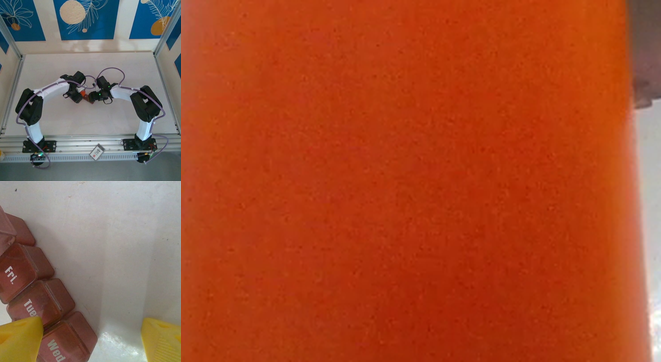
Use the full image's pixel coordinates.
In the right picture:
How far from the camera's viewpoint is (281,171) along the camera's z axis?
0.211 feet

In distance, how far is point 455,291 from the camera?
62 mm

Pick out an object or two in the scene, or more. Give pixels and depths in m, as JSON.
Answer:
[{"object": "bright orange bottle", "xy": [388, 268], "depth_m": 0.061}]

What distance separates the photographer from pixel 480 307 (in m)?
0.062

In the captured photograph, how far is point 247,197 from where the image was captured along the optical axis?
0.213 ft

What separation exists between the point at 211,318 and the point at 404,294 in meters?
0.018

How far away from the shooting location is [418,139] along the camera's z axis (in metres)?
0.064

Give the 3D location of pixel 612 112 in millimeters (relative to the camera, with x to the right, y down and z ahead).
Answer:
(20, -7, 75)

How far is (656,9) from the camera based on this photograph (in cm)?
10.4

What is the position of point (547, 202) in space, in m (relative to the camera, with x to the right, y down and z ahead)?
(0.012, 0.002, 0.066)

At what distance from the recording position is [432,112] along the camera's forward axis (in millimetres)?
65

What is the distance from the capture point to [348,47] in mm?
66

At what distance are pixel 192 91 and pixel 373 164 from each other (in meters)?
0.022

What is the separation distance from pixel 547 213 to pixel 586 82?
0.015 meters
